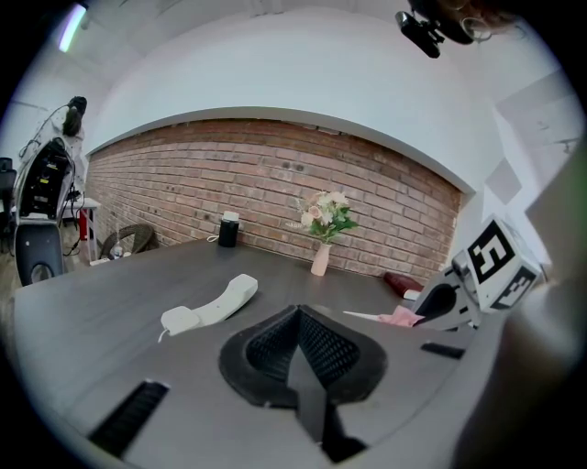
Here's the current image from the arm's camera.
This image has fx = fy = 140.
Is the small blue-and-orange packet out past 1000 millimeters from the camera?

Not in this picture.

